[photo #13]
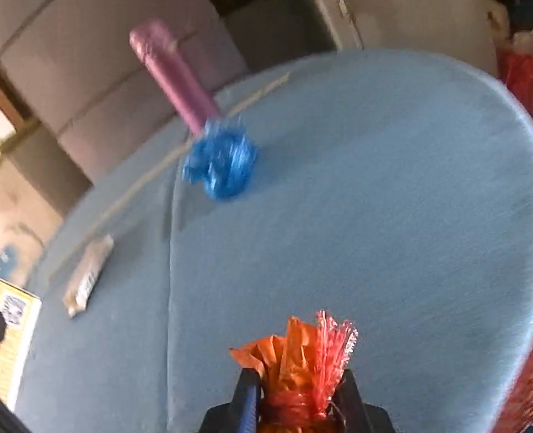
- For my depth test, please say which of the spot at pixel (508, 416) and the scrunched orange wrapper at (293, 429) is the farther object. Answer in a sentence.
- The spot at pixel (508, 416) sits farther back.
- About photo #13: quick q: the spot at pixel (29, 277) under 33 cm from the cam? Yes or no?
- no
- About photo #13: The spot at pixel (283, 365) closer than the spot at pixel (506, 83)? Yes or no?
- yes
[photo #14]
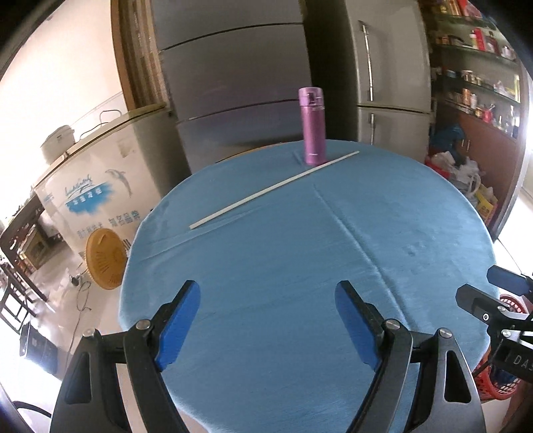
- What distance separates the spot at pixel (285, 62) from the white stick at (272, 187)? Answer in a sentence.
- They're about 54.3 cm apart.
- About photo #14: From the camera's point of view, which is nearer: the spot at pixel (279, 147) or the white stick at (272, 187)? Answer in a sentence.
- The closer one is the white stick at (272, 187).
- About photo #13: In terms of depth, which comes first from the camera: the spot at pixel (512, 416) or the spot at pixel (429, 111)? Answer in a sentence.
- The spot at pixel (512, 416) is nearer the lens.
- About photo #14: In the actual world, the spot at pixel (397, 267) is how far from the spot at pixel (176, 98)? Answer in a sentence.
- I get 85.3 cm.
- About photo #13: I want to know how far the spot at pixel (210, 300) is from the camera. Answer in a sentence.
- I'd estimate 25.3 cm.
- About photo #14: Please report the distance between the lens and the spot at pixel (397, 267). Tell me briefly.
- 26.1 cm from the camera.
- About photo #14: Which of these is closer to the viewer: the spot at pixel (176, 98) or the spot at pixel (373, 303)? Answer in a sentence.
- Pretty sure it's the spot at pixel (373, 303).
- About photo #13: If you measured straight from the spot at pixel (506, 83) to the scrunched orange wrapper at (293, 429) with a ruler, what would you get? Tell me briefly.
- About 120.7 cm.
